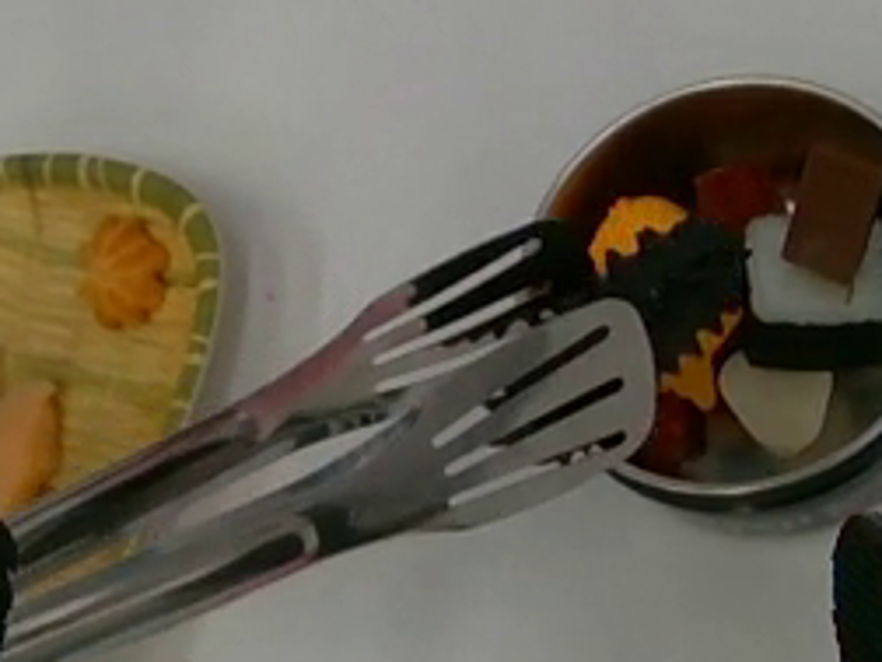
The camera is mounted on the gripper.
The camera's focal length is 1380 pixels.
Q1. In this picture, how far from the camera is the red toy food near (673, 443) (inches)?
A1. 15.4

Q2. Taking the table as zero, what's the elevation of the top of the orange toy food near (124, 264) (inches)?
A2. 1.2

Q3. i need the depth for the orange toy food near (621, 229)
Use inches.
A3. 15.2

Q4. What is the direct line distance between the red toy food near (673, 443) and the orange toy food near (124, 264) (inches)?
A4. 8.5

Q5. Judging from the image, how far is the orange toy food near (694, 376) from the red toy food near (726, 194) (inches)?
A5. 2.1

